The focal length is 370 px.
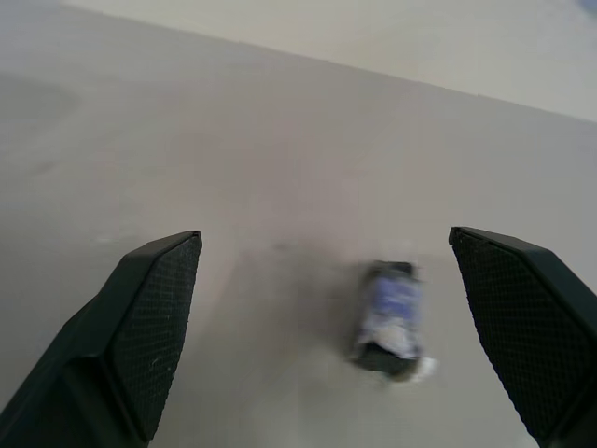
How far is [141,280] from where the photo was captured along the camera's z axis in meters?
0.07

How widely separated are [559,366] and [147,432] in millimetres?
73

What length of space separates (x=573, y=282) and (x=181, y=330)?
0.263ft

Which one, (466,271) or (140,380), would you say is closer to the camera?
(140,380)

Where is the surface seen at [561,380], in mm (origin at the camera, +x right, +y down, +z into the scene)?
(44, 26, 61)

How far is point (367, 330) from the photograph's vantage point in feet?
0.41

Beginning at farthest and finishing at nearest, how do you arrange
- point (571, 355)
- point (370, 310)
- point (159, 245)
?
point (370, 310) → point (159, 245) → point (571, 355)

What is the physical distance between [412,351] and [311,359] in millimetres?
34

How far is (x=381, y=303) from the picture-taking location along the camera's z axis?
132 millimetres

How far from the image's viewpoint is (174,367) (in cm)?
8.0

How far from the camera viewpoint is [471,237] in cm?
9.1

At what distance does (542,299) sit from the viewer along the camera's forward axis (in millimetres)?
65

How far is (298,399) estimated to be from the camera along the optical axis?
0.11 meters

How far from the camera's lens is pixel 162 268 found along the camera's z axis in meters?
0.07

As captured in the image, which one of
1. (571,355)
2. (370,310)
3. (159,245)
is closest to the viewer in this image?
(571,355)

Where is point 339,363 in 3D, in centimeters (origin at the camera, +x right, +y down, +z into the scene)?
(1.6, 4.9, 12.8)

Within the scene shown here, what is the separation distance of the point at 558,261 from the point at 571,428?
0.095ft

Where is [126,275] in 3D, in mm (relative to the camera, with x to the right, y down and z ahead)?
(-31, 10, 69)

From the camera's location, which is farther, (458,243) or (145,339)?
(458,243)

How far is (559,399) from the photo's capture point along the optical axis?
0.06m

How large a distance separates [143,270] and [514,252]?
0.241 ft

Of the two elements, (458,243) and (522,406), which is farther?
(458,243)

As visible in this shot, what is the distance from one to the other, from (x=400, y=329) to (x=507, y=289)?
0.06 m
